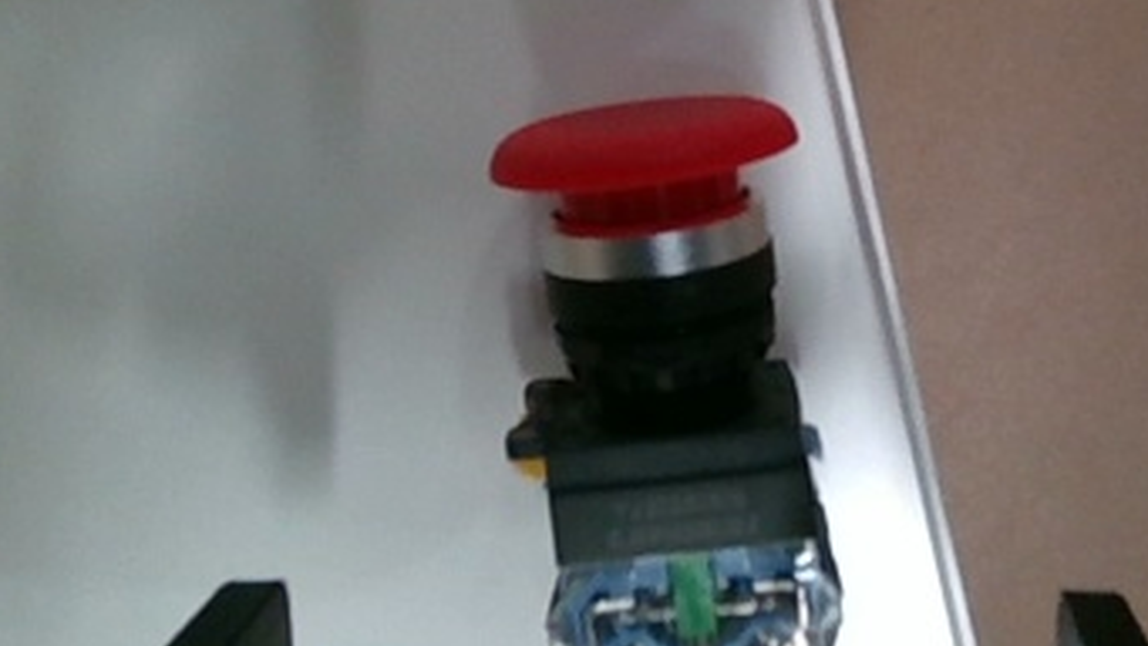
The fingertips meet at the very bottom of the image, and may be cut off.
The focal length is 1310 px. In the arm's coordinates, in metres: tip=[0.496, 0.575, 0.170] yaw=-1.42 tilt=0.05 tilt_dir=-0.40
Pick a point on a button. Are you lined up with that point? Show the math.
Button: at (664, 415)
Going straight down, the gripper lands at: (686, 623)
Gap right in the image ≈ -0.002 m
Gap up in the image ≈ 0.027 m
Image right, in the arm's axes = (cos(yaw), sin(yaw)) = (cos(-1.42), sin(-1.42)) = (0.150, -0.989)
Image up, in the arm's axes = (-sin(yaw), cos(yaw)) = (0.989, 0.150)
Move = gap right × image right + gap up × image up = -0.002 × (0.150, -0.989) + 0.027 × (0.989, 0.150) = (0.026, 0.006) m
Goal = tip + move = (0.496, 0.575) + (0.026, 0.006) = (0.522, 0.581) m
Length of the move = √(0.026² + 0.006²) = 0.027 m
Lined up (within 0.02 m)? 0.027 ≥ 0.02, so no
